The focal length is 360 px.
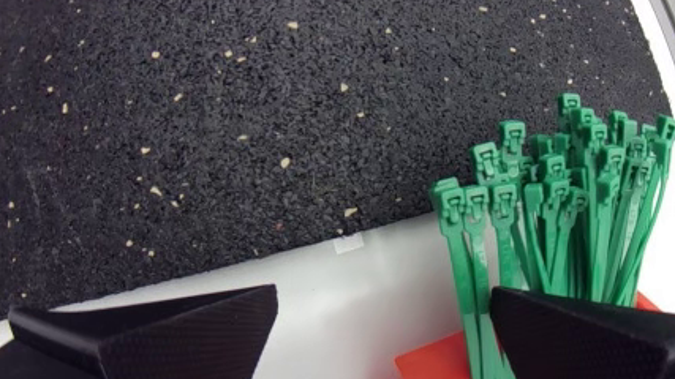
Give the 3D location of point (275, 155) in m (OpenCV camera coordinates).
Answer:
(-0.029, -0.016, 0.166)

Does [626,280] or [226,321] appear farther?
[626,280]

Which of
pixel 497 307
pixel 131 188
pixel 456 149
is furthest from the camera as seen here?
pixel 456 149

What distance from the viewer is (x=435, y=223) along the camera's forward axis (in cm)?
18.5

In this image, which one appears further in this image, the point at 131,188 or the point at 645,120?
the point at 645,120

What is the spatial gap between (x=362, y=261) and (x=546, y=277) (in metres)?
0.094

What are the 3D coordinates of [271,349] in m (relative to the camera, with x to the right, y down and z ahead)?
(-0.036, 0.081, 0.170)

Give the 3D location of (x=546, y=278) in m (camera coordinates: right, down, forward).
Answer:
(0.071, 0.031, 0.106)

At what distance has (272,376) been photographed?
0.169m

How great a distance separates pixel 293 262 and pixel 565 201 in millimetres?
125

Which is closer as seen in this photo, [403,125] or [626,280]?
[626,280]

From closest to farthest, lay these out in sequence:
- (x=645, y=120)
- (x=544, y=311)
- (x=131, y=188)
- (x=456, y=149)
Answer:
(x=544, y=311)
(x=131, y=188)
(x=456, y=149)
(x=645, y=120)

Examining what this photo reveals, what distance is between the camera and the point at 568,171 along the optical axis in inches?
4.15

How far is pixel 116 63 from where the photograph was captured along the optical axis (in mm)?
156

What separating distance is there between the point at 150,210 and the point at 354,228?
0.324 feet

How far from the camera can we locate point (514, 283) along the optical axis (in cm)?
11.1

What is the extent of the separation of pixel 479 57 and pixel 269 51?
0.117m

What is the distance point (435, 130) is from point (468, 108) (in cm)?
2.5

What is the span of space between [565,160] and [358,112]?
99 millimetres

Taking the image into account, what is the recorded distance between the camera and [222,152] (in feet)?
0.532

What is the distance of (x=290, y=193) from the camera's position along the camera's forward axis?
16.5 centimetres

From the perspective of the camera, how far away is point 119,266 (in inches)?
5.93

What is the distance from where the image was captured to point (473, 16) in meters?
0.187
